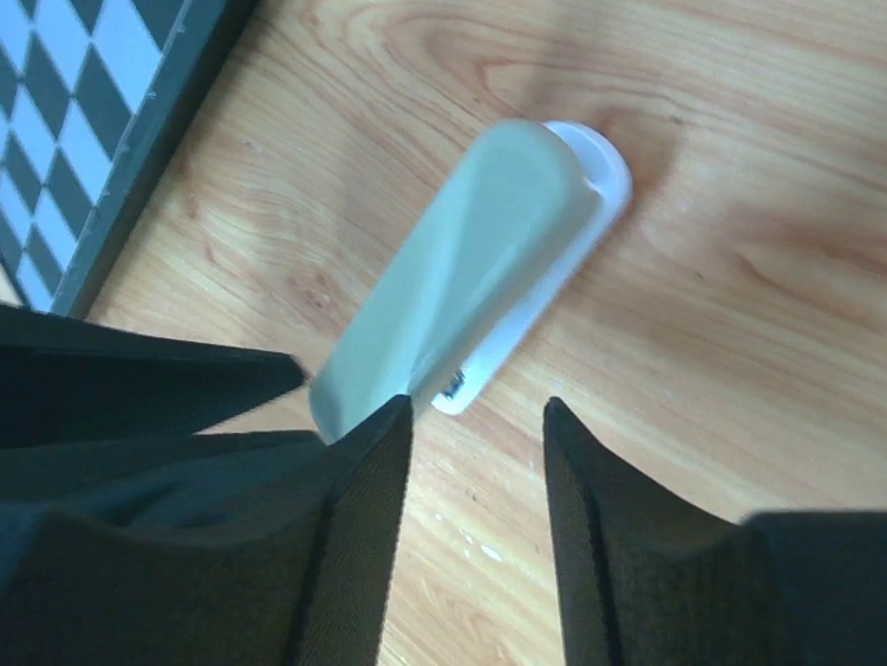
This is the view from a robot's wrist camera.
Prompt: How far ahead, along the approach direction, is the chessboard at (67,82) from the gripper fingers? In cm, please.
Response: 17.0

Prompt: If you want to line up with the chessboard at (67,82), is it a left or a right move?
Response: left

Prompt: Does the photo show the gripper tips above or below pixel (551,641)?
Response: Above.

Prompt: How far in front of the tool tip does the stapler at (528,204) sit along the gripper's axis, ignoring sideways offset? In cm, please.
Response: 2.2

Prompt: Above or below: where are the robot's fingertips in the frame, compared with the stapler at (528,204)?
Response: Below.

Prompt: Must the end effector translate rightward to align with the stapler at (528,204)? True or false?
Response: True.

